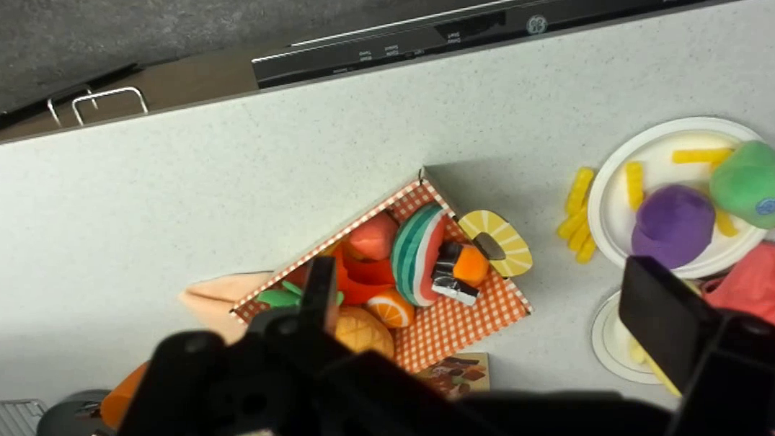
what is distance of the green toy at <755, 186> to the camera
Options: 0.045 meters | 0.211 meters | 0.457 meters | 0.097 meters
0.457 meters
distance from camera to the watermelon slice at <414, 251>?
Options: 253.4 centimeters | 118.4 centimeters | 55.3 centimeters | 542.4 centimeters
55.3 centimeters
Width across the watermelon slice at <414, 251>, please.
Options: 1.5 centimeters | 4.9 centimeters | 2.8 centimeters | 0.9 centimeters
4.9 centimeters
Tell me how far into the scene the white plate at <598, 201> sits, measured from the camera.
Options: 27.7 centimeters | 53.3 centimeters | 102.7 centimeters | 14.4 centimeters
53.3 centimeters
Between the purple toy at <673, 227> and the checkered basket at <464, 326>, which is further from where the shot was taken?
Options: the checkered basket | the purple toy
the checkered basket
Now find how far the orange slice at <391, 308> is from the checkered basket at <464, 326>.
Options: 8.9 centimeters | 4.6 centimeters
8.9 centimeters
